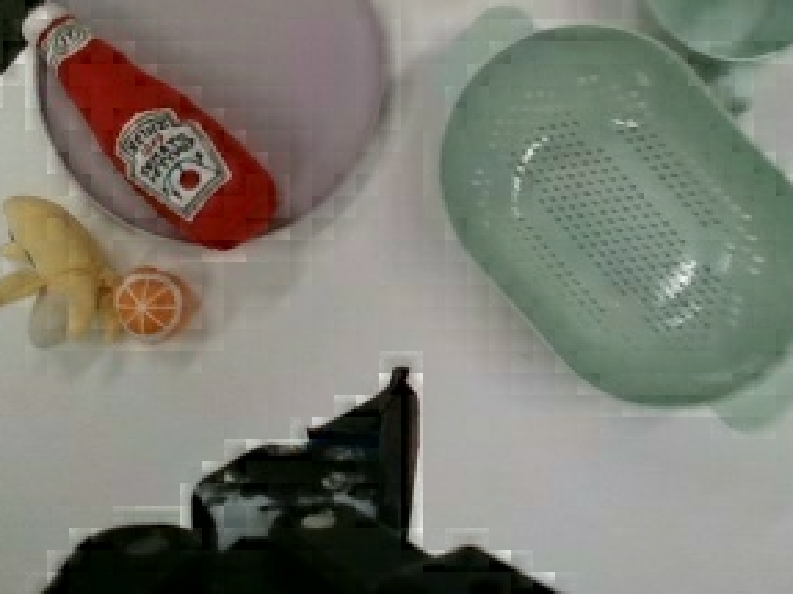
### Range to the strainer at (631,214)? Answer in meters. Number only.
0.534

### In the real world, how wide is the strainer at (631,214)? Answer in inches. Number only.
6.7

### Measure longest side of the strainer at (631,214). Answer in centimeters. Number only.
25.3

